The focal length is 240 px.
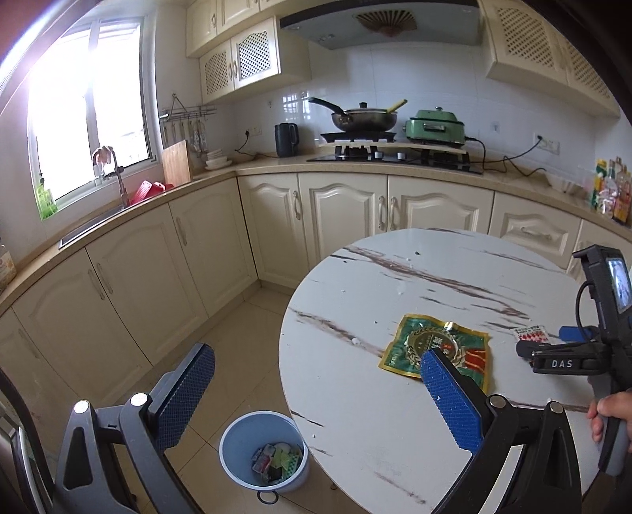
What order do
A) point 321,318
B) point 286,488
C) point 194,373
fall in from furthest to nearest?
point 286,488 → point 321,318 → point 194,373

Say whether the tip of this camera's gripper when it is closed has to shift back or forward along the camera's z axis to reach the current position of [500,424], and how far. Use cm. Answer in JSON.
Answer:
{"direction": "back", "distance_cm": 7.8}

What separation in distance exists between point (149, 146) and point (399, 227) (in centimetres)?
161.4

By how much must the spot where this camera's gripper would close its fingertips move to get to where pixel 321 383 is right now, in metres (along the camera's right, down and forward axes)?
(0.004, 0.081, 0.125)

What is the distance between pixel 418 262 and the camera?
1.445 feet

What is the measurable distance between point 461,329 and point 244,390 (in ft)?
3.225

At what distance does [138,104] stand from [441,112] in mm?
1788

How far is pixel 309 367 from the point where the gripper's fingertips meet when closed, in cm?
16.2

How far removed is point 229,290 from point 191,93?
4.736 ft

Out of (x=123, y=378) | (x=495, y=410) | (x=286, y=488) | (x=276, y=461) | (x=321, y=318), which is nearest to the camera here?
(x=495, y=410)

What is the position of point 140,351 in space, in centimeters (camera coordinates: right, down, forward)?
(-79.3, 33.5, 88.4)

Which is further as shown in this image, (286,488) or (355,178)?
(355,178)

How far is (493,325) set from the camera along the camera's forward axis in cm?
28.8

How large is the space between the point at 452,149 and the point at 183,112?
166.0cm

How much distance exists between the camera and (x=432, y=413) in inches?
8.04

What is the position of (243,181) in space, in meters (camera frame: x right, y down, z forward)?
(-0.395, -0.502, 1.224)

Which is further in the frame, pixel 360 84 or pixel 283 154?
pixel 283 154

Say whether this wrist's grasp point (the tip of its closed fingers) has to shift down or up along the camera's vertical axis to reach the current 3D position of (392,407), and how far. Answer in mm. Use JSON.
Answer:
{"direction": "down", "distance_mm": 95}

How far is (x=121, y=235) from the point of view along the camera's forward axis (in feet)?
2.413

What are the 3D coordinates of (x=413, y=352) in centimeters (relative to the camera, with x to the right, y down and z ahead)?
(11.1, 8.9, 26.9)

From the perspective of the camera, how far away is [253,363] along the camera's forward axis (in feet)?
3.727

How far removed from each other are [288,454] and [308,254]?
3.030 feet

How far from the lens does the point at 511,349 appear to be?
0.245m

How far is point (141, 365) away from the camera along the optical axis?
887mm

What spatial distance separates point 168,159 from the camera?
1.102 m

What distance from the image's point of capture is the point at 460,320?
0.304 metres

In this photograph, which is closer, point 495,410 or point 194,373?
point 495,410
